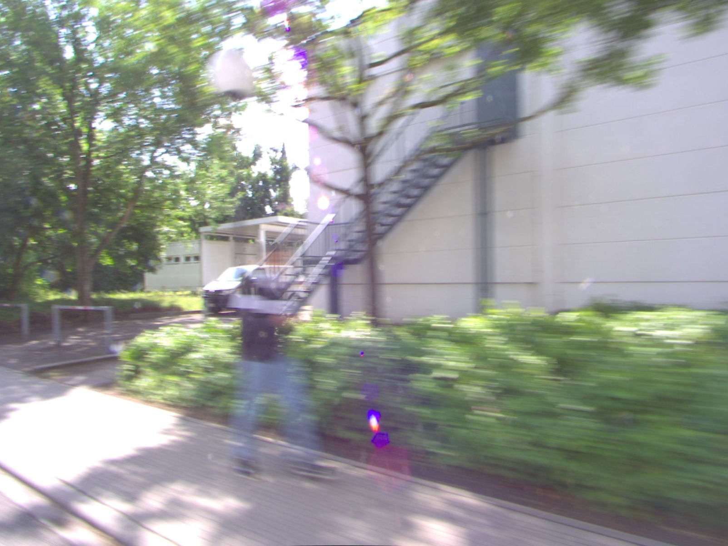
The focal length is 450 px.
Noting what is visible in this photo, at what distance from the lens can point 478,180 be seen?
9.45 m

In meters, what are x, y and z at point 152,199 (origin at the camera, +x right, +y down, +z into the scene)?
(-7.50, -2.52, 15.53)

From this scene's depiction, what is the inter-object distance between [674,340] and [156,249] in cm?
1769

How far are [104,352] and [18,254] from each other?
11360mm

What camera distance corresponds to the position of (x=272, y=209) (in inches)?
2164

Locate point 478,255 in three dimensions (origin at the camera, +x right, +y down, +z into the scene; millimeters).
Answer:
(2376, -349, 9435)

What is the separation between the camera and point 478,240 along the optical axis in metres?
9.40

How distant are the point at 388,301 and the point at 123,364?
6.33 metres

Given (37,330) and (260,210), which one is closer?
(37,330)

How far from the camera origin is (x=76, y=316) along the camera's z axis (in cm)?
1435

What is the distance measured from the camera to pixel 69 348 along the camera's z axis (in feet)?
30.8

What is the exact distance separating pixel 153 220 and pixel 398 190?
36.5 ft

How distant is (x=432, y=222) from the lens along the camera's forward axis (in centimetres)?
1086

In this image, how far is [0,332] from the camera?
12284mm

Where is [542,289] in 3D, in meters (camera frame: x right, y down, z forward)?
(3.74, 0.34, 9.60)

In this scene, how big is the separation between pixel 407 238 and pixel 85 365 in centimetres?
736

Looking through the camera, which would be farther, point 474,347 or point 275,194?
point 275,194

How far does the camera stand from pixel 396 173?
21.4ft

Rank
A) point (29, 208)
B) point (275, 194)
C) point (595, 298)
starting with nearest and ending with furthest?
point (595, 298) < point (29, 208) < point (275, 194)

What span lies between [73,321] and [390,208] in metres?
11.2

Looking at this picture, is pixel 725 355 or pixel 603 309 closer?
pixel 725 355

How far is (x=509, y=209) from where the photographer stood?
9.85m

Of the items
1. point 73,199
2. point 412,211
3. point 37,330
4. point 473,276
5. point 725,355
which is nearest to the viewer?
point 725,355
